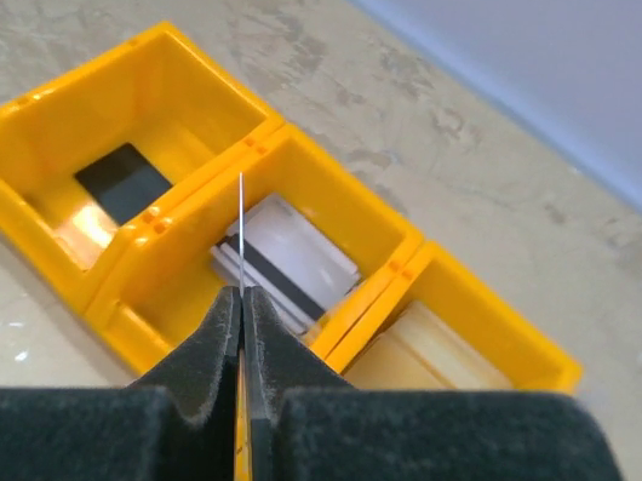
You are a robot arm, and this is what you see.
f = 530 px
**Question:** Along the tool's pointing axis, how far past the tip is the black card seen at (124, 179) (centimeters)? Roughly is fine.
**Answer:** about 20 centimeters

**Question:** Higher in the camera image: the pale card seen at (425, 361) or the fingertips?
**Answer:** the fingertips

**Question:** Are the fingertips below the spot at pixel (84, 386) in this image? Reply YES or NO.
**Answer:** NO

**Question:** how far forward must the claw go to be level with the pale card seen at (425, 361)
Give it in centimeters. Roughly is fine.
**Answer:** about 7 centimeters

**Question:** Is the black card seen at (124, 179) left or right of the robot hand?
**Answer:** left

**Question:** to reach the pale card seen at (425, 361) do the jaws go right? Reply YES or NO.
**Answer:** YES

